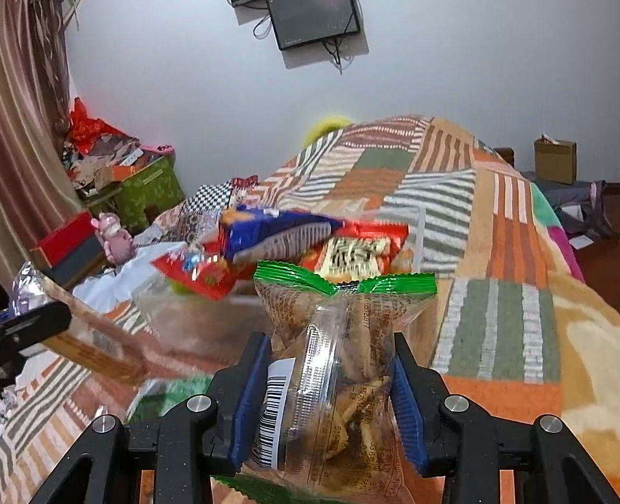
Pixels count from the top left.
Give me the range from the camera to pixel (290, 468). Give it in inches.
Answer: Somewhere near 2.8 inches.
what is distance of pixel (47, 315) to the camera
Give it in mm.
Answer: Maybe 134 millimeters.
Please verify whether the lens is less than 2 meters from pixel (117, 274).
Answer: Yes
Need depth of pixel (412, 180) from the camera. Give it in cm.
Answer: I'd say 50.5 centimeters.
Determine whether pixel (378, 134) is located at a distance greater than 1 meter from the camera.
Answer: No
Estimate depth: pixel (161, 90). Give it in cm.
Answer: Around 159.8 centimeters.
